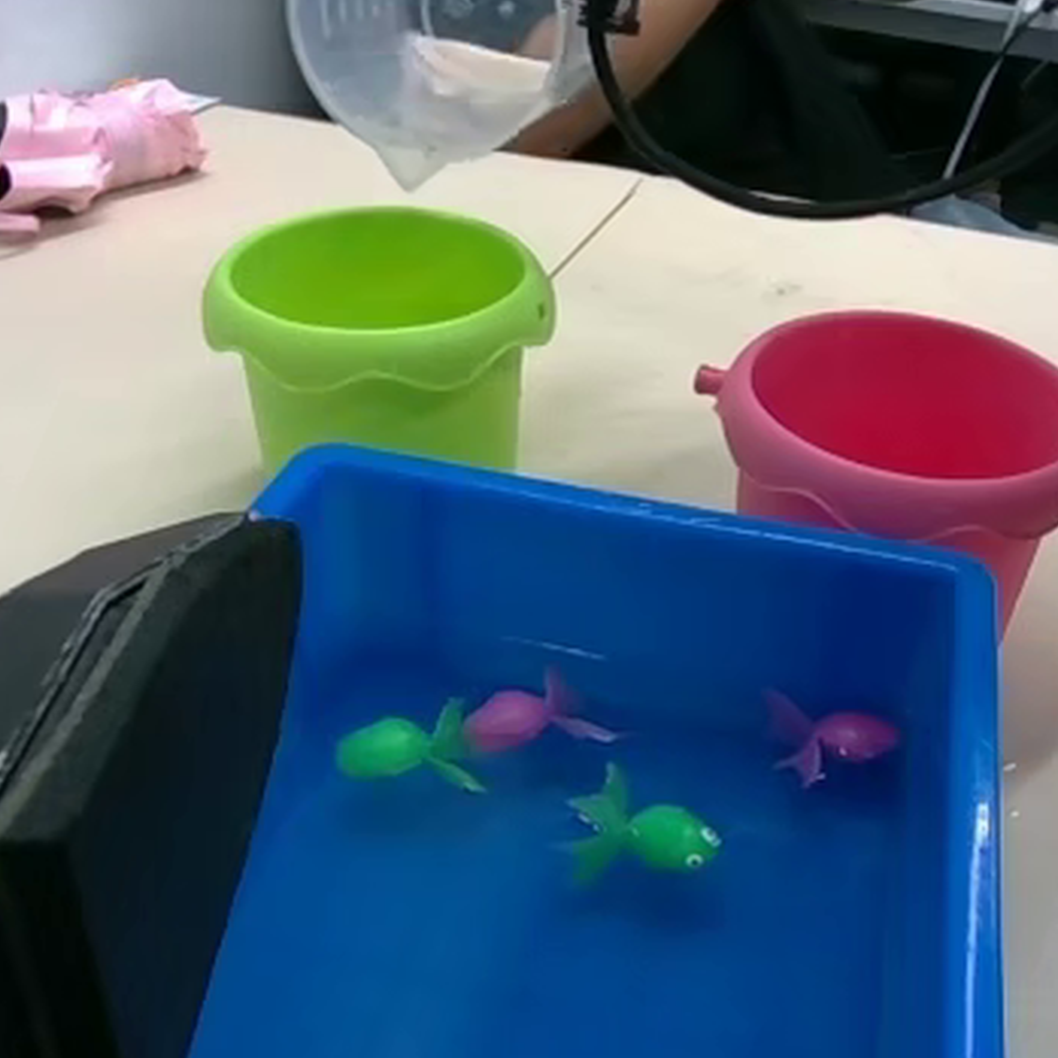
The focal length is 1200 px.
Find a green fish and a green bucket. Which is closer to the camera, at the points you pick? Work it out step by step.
Green fish: at (383, 750), depth ≈ 31.8 cm
Green bucket: at (410, 371), depth ≈ 37.3 cm
Comparison: 31.8 < 37.3
Answer: green fish
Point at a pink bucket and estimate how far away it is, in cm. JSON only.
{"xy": [910, 428], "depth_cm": 41.1}
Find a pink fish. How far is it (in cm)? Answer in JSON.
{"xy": [850, 735], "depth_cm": 32.3}
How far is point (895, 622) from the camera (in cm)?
31.7
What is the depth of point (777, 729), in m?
0.34
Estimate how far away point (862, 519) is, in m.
0.32
